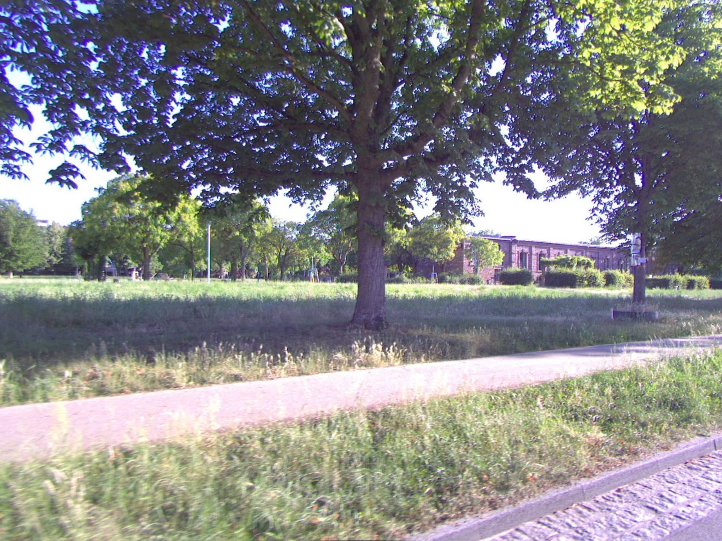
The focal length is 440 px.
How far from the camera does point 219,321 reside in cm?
805

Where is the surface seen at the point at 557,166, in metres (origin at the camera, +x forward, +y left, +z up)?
(10.81, -4.80, 2.44)

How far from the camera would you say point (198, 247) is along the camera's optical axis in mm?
44441

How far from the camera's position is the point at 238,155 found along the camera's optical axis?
8.88 m

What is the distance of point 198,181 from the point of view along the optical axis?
10316 mm

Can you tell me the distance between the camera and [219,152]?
29.6 ft

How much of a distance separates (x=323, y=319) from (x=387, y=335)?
1.40 meters

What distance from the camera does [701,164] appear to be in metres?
16.7

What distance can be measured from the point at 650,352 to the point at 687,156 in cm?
1225

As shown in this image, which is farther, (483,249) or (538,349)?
(483,249)

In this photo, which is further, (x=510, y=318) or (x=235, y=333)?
(x=510, y=318)

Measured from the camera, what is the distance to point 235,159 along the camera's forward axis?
29.2 ft

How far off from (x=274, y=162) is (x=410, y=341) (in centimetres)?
439

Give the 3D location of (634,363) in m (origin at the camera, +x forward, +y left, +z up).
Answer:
(6.10, -3.79, -1.24)

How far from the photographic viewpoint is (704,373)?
592 centimetres

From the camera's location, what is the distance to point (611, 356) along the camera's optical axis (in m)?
6.81

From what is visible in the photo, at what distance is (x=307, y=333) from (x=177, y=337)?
6.35 feet

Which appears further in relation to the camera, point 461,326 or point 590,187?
point 590,187

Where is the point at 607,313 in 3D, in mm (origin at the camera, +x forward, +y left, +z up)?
(13153, -7337, -1225)

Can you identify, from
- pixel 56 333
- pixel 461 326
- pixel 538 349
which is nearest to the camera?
pixel 56 333

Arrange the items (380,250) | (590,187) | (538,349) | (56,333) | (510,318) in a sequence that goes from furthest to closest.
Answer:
(590,187), (510,318), (380,250), (538,349), (56,333)

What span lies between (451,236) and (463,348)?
4846 centimetres

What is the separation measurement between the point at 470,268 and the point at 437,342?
46112 mm
